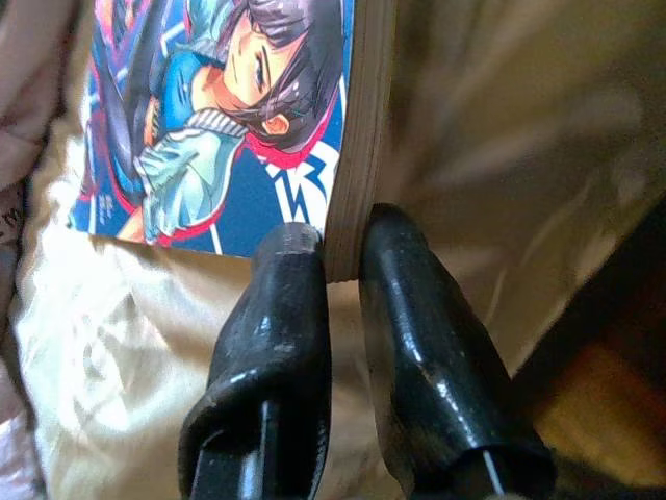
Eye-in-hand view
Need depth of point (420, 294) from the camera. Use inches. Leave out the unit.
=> 2.5
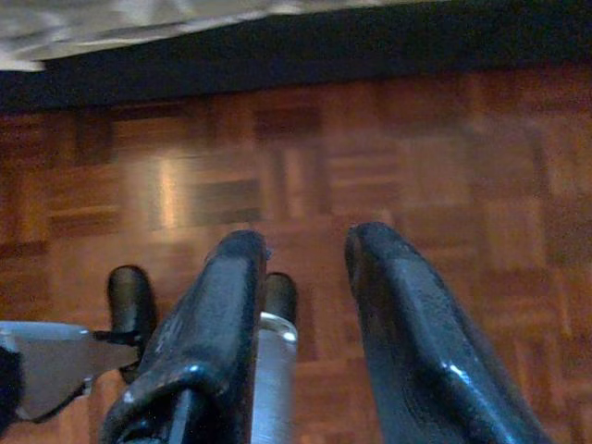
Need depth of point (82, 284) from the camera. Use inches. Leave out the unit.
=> 25.9
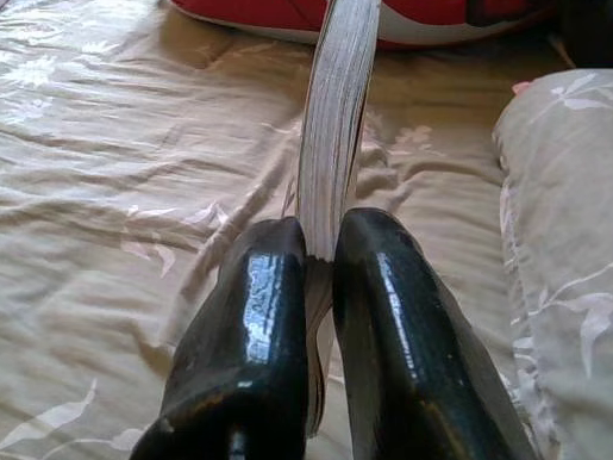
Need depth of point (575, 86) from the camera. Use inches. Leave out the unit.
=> 18.9
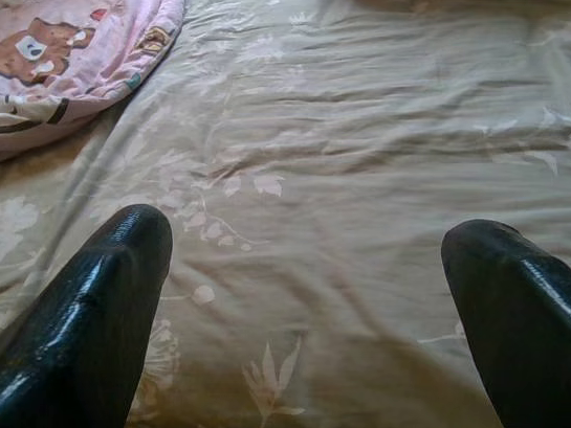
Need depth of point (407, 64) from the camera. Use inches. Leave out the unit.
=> 22.7
